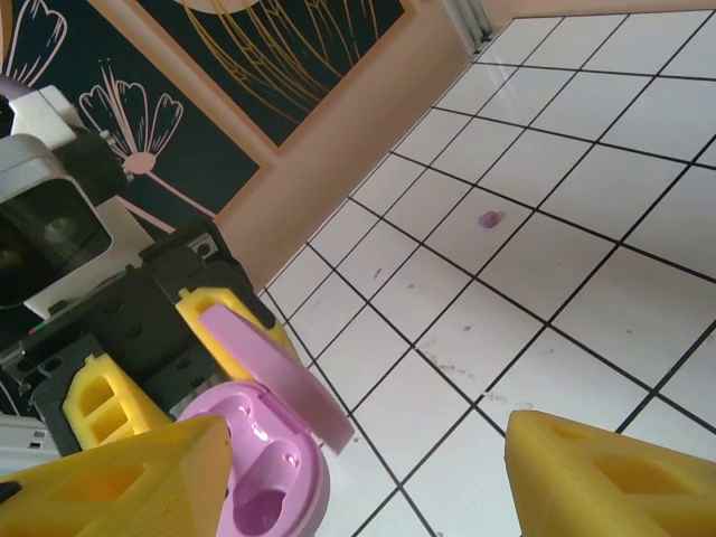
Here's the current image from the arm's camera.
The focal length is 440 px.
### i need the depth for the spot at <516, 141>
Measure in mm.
It's roughly 558mm from the lens.

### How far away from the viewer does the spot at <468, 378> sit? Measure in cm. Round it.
The spot at <468, 378> sits about 42cm away.

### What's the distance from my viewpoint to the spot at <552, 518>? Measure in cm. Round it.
I'd estimate 7cm.

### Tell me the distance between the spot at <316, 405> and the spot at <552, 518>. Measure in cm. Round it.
Close to 7cm.

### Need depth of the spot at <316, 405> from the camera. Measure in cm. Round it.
Close to 13cm.

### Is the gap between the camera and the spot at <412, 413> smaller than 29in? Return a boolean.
True

